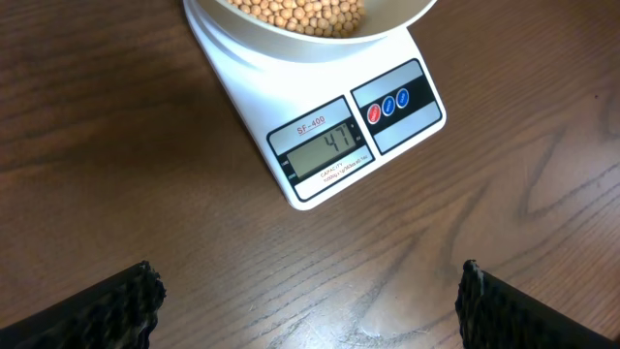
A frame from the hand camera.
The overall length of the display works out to 51 mm.
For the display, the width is 20 mm.
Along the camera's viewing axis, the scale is 232 mm out.
